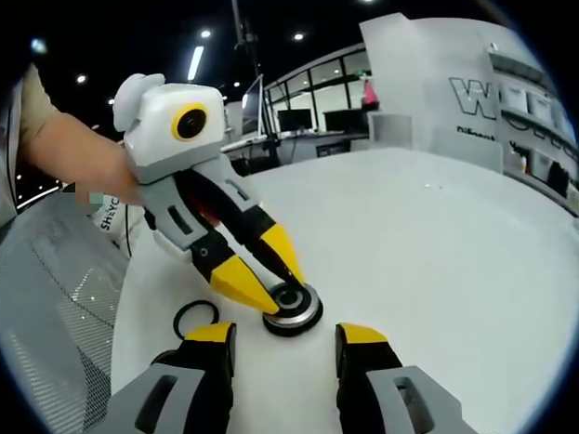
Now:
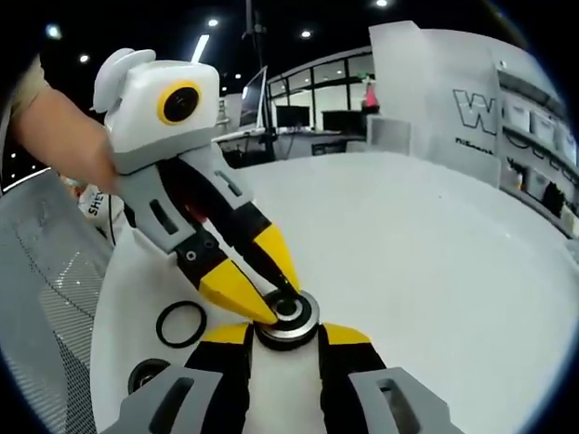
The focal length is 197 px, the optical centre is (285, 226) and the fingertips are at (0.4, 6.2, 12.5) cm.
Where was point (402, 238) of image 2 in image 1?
[403, 230]
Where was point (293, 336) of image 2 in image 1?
[295, 322]
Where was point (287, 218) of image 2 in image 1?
[293, 218]
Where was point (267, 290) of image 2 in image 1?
[273, 283]
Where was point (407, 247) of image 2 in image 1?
[407, 238]
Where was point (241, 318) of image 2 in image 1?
[248, 308]
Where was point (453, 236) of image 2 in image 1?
[454, 224]
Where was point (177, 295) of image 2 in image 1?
[192, 294]
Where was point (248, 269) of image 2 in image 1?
[256, 264]
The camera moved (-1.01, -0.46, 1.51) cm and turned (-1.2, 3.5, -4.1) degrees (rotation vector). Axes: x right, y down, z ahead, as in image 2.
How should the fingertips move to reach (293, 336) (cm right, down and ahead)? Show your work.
Match in image 1: (295, 322)
Lens distortion: too large to triangulate
Estimated depth: about 10.1 cm
Right of the camera: about 0.5 cm
Down from the camera: about 6.3 cm
From the fingertips = (right, down, depth) - fingertips = (0.5, 6.3, 10.1) - (0.4, 6.2, 12.5) = (0.1, 0.1, -2.4) cm
Between the fingers? yes
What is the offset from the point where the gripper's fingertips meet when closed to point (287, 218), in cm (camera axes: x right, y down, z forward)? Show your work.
Match in image 1: (293, 218)
Lens distortion: small
Corrected for the turn = (293, 218) rotated by (1.2, -3.5, 4.1) degrees = (282, 214)
Parallax in x = 282 - 287 = -5 px, too small to triangulate
Estimated depth: about 26.6 cm
Right of the camera = (x - centre x) * depth / focal length = (287 - 285) * 26.6 / 197 = 0.3 cm
Down from the camera = (y - centre y) * depth / focal length = (218 - 226) * 26.6 / 197 = -1.1 cm
From the fingertips = (right, down, depth) - fingertips = (0.3, -1.1, 26.6) - (0.4, 6.2, 12.5) = (-0.1, -7.3, 14.1) cm
Between the fingers? no
